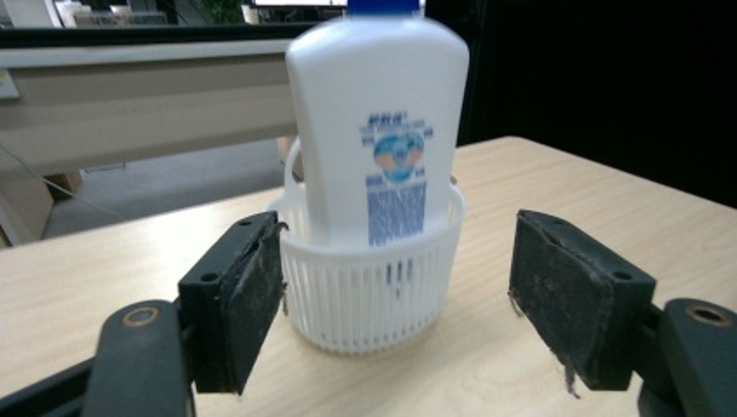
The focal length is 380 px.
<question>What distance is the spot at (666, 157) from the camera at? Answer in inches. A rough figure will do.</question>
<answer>41 inches, roughly.</answer>
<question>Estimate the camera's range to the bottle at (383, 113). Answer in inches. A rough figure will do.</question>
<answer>The bottle at (383, 113) sits about 8 inches away.</answer>
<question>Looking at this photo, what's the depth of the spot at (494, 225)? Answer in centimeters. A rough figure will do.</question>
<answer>About 42 centimeters from the camera.</answer>
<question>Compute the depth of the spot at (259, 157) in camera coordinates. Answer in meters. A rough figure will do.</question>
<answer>Its depth is about 2.41 meters.</answer>
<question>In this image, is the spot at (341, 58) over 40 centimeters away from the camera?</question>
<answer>no</answer>
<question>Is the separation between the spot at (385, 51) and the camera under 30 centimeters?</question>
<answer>yes</answer>
